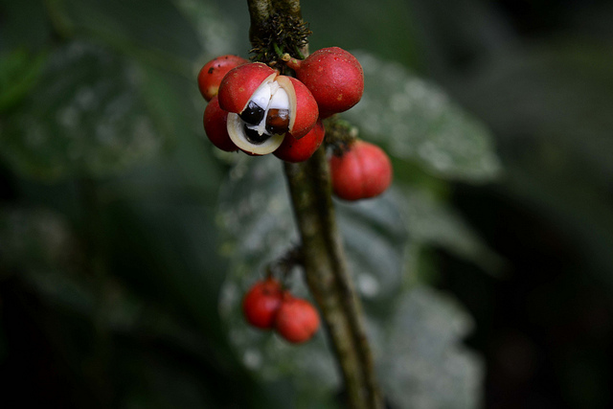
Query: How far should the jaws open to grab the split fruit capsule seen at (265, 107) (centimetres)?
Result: 2.6cm
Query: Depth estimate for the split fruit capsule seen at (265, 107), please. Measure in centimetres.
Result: 20.7cm
